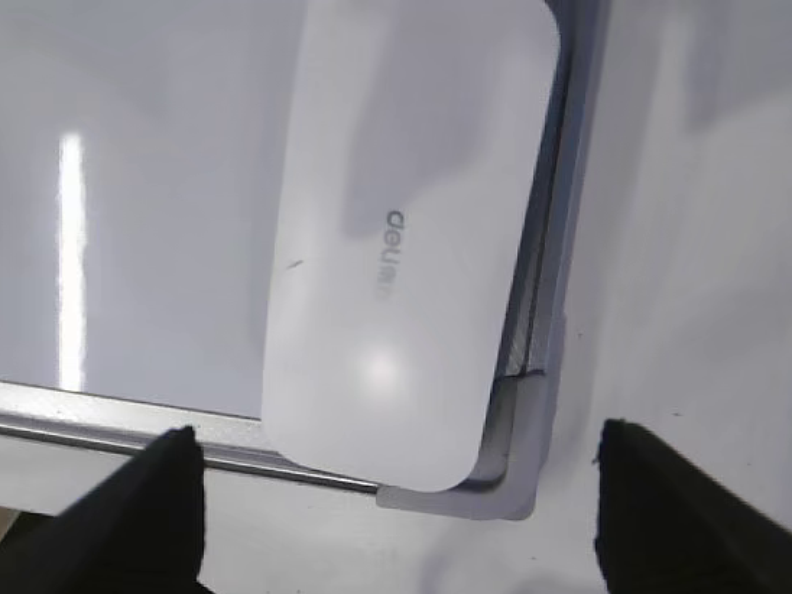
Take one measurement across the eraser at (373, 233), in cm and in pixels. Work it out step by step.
True span ~ 6.1 cm
Endpoints: (277, 222), (518, 250)
Apparent span = sqrt((518 - 277)**2 + (250 - 222)**2) = 243 px
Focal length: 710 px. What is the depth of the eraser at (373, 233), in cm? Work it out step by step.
Depth = focal length * true span / apparent span = 710 * 6.1 / 243 = 17.8 cm
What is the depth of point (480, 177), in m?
0.168
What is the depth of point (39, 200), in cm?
22.8
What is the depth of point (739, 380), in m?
0.210
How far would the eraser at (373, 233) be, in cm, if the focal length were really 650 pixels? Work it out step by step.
Depth = focal length * true span / apparent span = 650 * 6.1 / 243 = 16.3 cm
